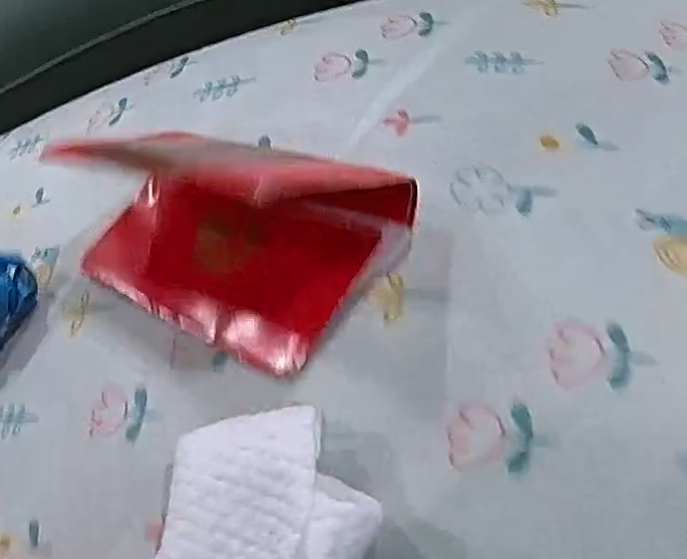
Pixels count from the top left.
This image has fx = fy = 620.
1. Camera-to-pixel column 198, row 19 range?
22.6 inches
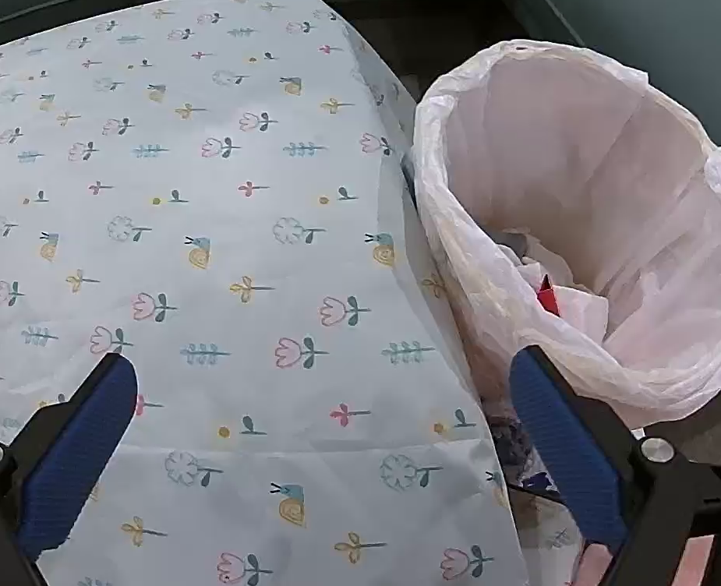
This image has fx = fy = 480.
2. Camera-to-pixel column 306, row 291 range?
9.5 inches
